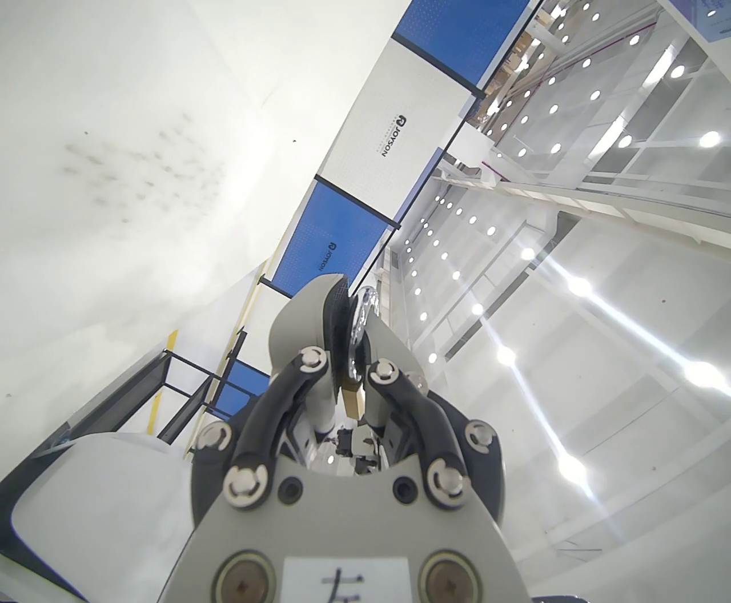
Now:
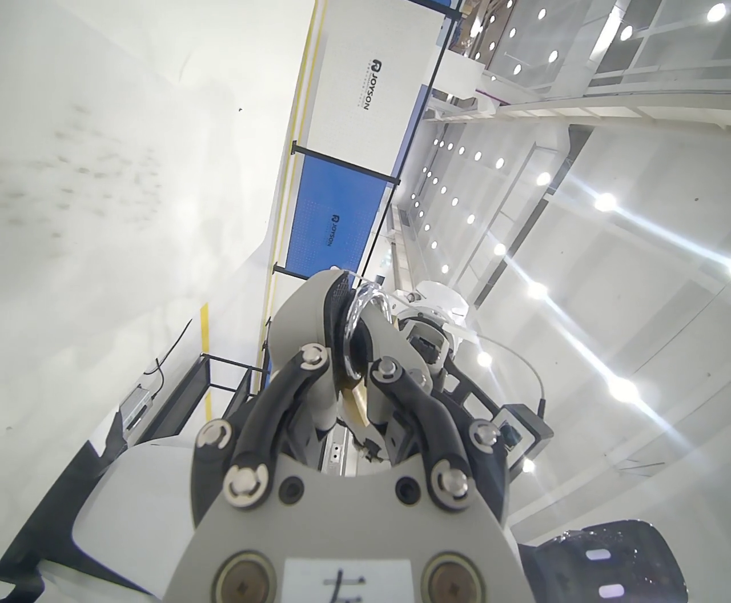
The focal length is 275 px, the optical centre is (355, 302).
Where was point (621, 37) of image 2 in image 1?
[620, 144]
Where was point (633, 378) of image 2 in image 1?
[583, 459]
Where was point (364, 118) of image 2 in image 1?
[379, 163]
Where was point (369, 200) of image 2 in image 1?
[367, 236]
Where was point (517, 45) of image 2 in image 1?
[526, 131]
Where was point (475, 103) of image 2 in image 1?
[479, 173]
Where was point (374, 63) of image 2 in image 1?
[400, 118]
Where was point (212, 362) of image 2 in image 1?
[173, 360]
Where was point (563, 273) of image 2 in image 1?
[532, 344]
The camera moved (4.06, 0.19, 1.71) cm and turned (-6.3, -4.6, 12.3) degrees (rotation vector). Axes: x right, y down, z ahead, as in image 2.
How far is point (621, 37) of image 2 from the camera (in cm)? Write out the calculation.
Same point in image 1: (620, 144)
Lens distortion: too large to triangulate
Depth by eye ≈ 572.5 cm
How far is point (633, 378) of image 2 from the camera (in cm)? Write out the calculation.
Same point in image 1: (583, 459)
Lens distortion: too large to triangulate
Depth by eye ≈ 556.7 cm
